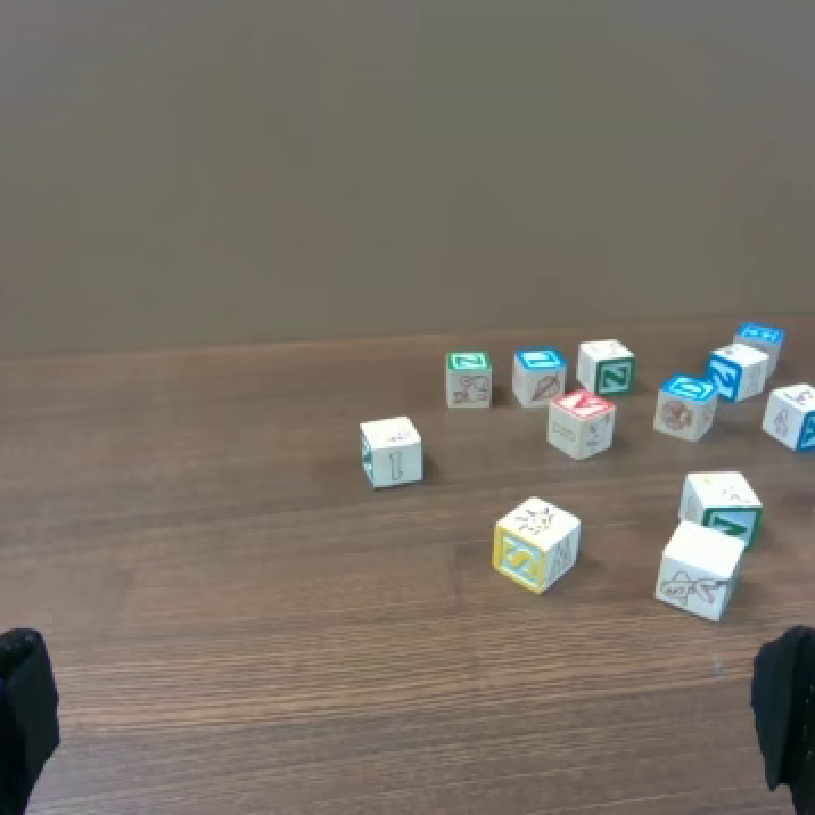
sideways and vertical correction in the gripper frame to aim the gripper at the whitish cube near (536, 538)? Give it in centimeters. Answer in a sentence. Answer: Move 5.4 centimetres right and 13.6 centimetres down.
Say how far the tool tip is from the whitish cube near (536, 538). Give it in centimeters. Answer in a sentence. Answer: That's about 26.0 centimetres.
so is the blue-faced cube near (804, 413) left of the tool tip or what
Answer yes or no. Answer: No.
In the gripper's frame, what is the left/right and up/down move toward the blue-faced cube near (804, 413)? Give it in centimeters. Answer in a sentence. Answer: It's 23.4 centimetres right and 12.8 centimetres down.
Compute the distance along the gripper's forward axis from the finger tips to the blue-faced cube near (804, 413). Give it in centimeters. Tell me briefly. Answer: 33.1 centimetres along the approach axis.
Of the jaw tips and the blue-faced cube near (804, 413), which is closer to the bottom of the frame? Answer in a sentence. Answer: The jaw tips are closer to the bottom edge than the blue-faced cube near (804, 413).
